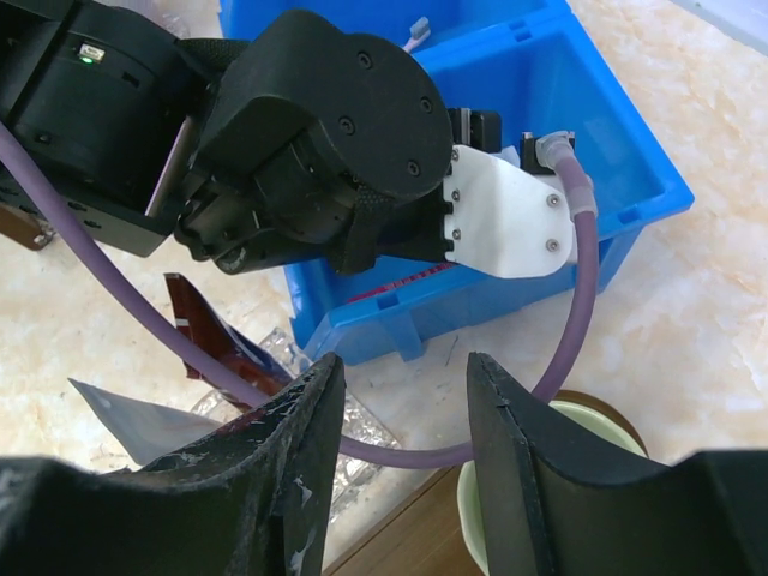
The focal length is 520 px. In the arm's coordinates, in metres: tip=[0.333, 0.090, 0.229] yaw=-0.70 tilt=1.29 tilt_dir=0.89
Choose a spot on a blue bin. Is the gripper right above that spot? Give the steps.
Blue bin: at (521, 69)
Going straight down, the gripper lands at: (442, 455)
Error right in the image: about 0.062 m
Error up in the image: about 0.237 m
Image right, in the arm's axes = (cos(yaw), sin(yaw)) = (cos(-0.70), sin(-0.70)) = (0.765, -0.644)
Image up, in the arm's axes = (-sin(yaw), cos(yaw)) = (0.644, 0.765)
Move = error right * image right + error up * image up = 0.062 * (0.765, -0.644) + 0.237 * (0.644, 0.765) = (0.200, 0.141) m
New position = tip + move = (0.333, 0.090) + (0.200, 0.141) = (0.533, 0.231) m
Length of the move = sqrt(0.200^2 + 0.141^2) = 0.245 m
Lined up (within 0.02 m)? 0.245 >= 0.02, so no
